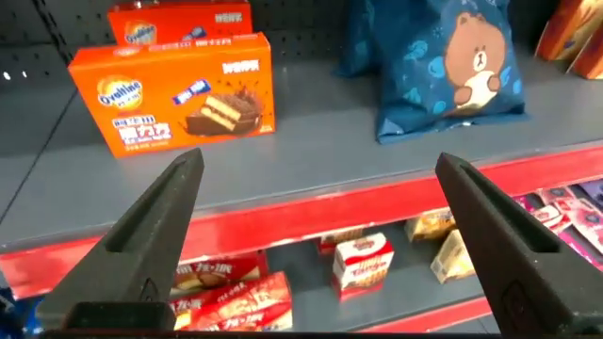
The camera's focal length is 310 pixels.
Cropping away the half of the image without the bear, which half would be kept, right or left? Right
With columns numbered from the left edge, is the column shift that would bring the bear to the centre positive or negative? Negative
